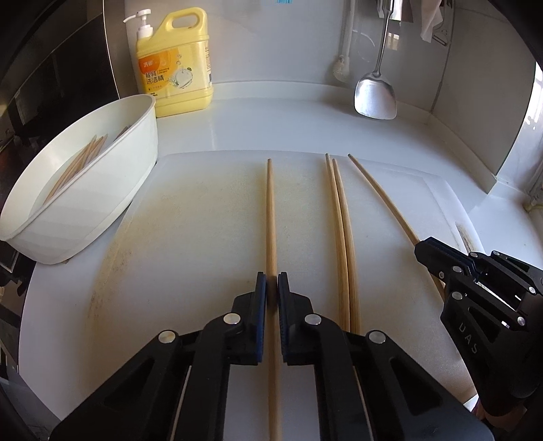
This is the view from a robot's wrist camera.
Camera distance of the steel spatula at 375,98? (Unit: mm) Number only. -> 303
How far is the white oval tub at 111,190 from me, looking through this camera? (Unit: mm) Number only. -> 143
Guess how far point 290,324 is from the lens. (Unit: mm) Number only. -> 77
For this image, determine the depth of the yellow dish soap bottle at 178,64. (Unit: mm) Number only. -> 253
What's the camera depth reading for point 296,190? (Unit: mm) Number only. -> 184
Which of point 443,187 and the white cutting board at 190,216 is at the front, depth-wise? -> white cutting board at 190,216
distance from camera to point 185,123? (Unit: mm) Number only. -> 301
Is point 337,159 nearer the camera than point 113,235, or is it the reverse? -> point 113,235
